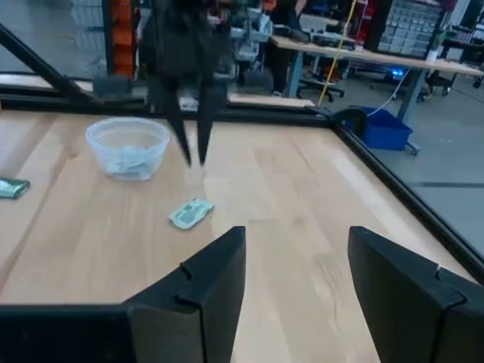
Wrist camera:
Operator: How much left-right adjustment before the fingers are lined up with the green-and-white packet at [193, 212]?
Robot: Should be 9.8 cm left.
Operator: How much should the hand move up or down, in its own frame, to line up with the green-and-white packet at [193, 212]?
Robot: It's 11.8 cm down in the gripper's frame.
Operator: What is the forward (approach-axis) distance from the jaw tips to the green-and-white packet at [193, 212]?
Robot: Looks like 26.3 cm.
